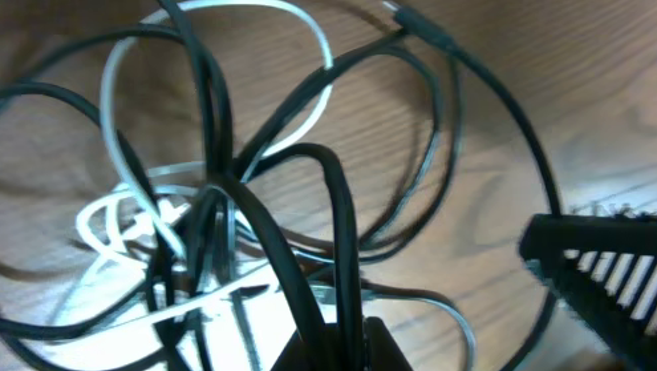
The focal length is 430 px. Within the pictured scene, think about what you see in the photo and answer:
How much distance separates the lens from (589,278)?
137mm

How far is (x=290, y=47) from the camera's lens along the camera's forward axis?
0.219 m

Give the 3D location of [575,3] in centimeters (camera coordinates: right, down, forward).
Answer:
(16.7, -12.3, 28.4)

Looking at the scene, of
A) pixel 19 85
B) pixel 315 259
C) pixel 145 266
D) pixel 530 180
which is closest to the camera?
pixel 19 85

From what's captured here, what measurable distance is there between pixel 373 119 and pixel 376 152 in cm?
1.9

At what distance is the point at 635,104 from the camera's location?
0.317 metres

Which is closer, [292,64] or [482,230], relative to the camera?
[292,64]

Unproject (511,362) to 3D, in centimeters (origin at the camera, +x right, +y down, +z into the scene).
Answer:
(13.2, 12.7, 30.4)

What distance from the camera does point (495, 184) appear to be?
0.278 metres

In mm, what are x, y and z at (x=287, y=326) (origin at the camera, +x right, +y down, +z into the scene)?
(-22, 78, 238)

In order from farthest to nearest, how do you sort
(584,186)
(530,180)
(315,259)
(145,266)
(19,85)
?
(584,186) > (530,180) > (315,259) > (145,266) > (19,85)

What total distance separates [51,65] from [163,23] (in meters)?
0.050

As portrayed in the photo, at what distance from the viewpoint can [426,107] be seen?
25.3 cm

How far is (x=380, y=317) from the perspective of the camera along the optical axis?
0.851ft

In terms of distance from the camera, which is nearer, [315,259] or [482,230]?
[315,259]

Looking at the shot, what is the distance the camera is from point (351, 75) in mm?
233

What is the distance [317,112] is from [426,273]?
0.398 ft

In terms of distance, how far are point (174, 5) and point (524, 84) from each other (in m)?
0.214

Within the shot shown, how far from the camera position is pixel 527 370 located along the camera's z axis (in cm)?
31.0

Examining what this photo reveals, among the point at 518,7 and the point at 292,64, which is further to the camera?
the point at 518,7

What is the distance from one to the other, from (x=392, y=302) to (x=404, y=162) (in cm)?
8.5

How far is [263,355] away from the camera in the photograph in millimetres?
235

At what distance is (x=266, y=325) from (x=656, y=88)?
33.7 centimetres
